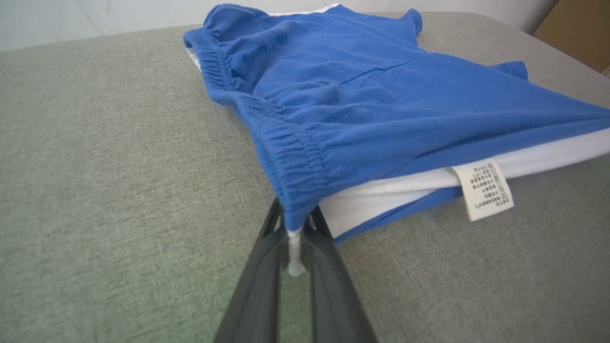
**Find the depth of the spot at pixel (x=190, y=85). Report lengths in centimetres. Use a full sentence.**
The spot at pixel (x=190, y=85) lies at roughly 20.5 centimetres from the camera.

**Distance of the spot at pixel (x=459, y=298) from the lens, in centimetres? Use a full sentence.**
Measured from the camera, the spot at pixel (x=459, y=298) is 12.6 centimetres away.

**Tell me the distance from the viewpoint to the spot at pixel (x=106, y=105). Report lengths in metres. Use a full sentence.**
The estimated depth of the spot at pixel (x=106, y=105) from the camera is 0.183 metres.

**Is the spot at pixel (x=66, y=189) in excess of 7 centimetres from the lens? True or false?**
true

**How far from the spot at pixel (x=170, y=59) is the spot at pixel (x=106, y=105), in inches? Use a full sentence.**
Measured in 3D, the distance from the spot at pixel (x=106, y=105) to the spot at pixel (x=170, y=59) is 3.2 inches.

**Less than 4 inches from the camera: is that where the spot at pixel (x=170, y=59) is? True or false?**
false

